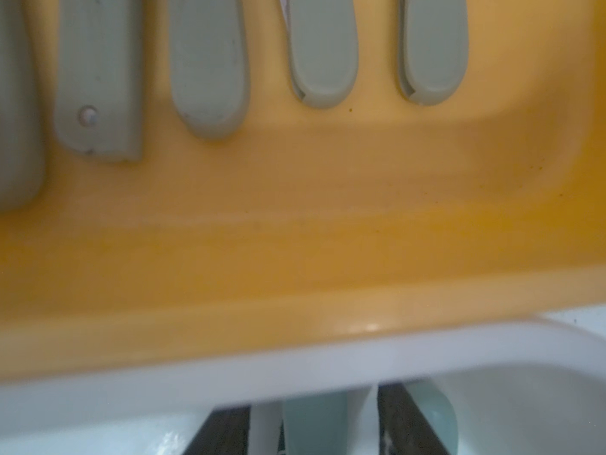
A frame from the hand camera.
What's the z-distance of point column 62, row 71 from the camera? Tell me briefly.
74 millimetres from the camera.
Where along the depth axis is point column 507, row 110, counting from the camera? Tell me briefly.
106 millimetres, roughly.
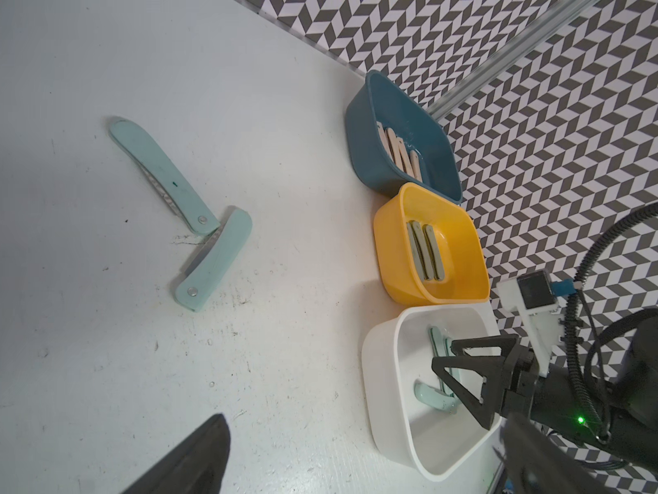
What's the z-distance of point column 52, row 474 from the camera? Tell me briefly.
161 millimetres from the camera.
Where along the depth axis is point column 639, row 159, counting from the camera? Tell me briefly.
482 millimetres, roughly.
